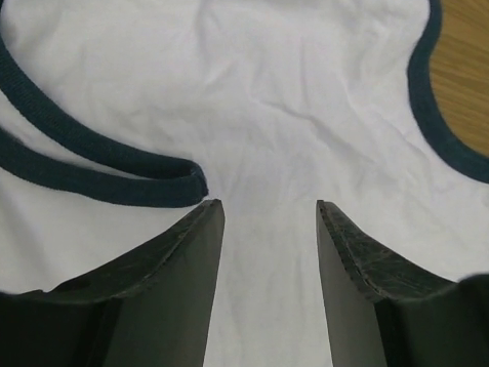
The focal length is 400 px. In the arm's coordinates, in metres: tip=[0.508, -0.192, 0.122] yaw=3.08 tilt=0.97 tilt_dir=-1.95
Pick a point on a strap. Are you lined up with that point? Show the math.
Strap: at (173, 184)
Spot straight below the gripper: (206, 193)
Offset right in the image ~ -0.020 m
Offset up in the image ~ 0.006 m
Image right, in the arm's axes = (cos(yaw), sin(yaw)) = (cos(3.08), sin(3.08)) = (-0.998, 0.062)
Image up, in the arm's axes = (-sin(yaw), cos(yaw)) = (-0.062, -0.998)
Move = offset right * image right + offset up * image up = -0.020 * (-0.998, 0.062) + 0.006 * (-0.062, -0.998) = (0.020, -0.007) m
Goal = tip + move = (0.508, -0.192) + (0.020, -0.007) = (0.528, -0.199) m
Distance to move = sqrt(0.020**2 + (-0.007)**2) = 0.021 m
Lined up (within 0.02 m)? 0.021 >= 0.02, so no
